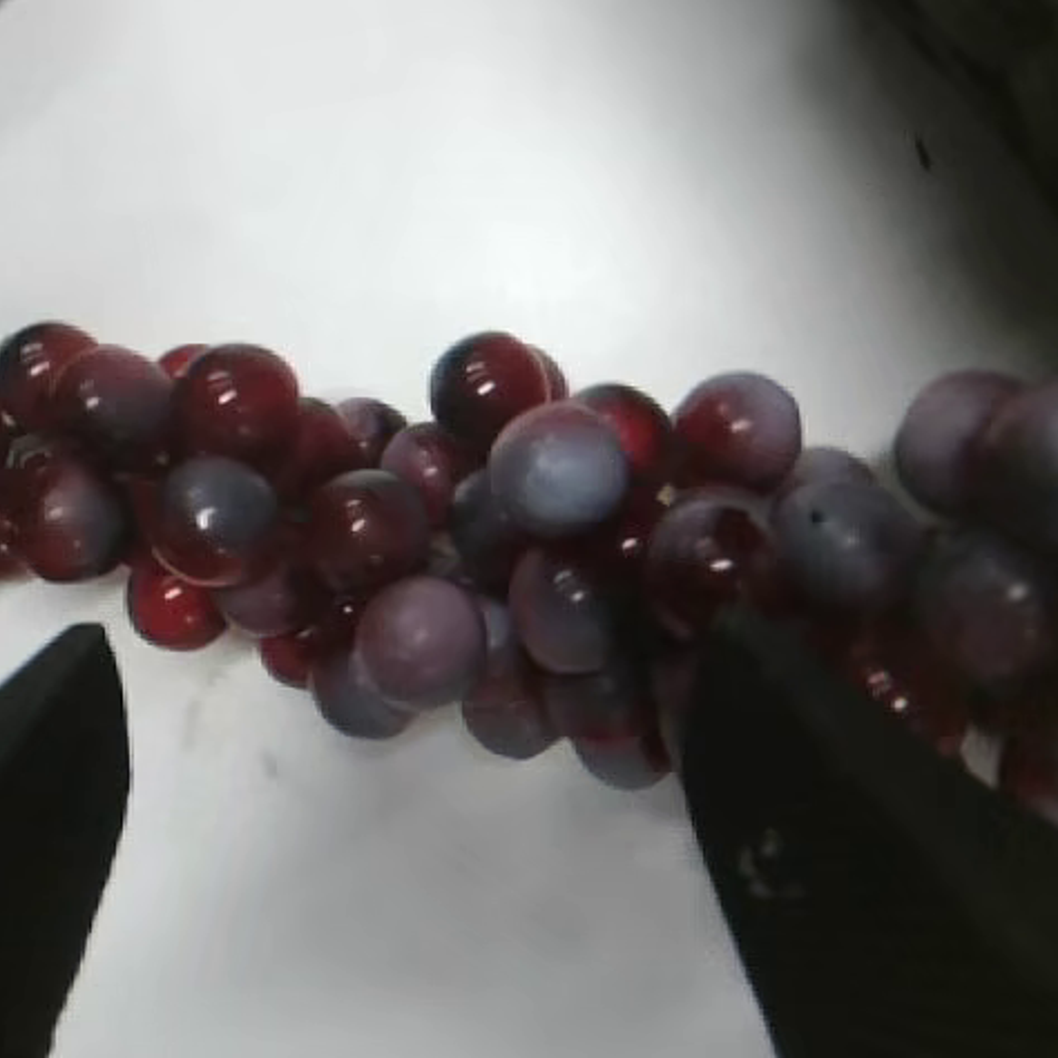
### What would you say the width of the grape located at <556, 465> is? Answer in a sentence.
From the image, the width of the grape located at <556, 465> is estimated at 0.6 in.

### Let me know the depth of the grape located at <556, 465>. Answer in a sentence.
Seen from the camera, the grape located at <556, 465> lies at a depth of 5.1 in.

